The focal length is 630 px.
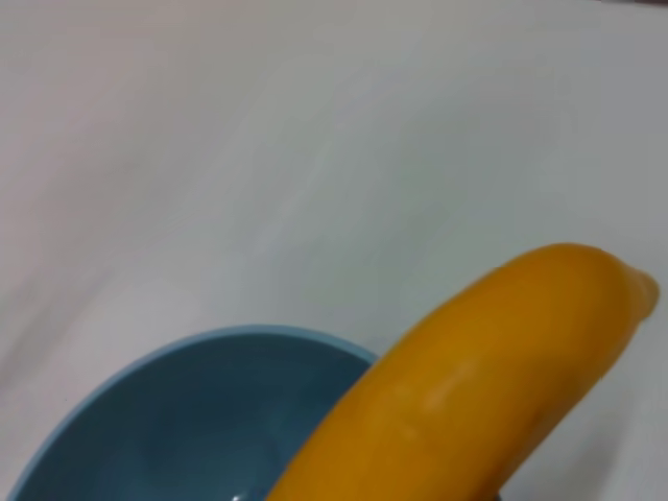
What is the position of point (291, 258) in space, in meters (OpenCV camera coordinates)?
(-0.029, 0.004, 0.370)

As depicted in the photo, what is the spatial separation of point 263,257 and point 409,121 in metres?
0.129

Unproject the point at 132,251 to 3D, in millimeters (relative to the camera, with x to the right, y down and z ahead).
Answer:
(-135, -1, 409)

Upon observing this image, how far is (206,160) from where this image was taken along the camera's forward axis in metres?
0.439

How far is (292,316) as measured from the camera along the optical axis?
34.7cm

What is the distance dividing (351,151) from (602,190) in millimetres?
152

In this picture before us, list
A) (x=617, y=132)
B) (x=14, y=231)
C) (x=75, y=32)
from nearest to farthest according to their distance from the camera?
1. (x=617, y=132)
2. (x=14, y=231)
3. (x=75, y=32)

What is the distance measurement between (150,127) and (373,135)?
0.178 metres

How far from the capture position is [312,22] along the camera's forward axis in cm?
49.2

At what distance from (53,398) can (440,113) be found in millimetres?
286

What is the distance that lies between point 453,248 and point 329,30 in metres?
0.226

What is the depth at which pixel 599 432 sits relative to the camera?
0.892 ft

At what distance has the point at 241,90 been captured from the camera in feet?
1.545

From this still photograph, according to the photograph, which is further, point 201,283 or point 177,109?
point 177,109

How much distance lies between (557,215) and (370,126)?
138 mm

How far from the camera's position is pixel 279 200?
0.399 meters

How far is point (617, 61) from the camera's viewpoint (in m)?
0.385

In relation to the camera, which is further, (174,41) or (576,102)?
(174,41)

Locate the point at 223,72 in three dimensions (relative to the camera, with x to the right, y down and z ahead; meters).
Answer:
(-0.090, -0.138, 0.489)

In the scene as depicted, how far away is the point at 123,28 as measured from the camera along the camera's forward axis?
564 mm

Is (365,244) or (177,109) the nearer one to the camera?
(365,244)

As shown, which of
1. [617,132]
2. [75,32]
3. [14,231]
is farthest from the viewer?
[75,32]

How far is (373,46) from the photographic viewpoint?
1.499ft
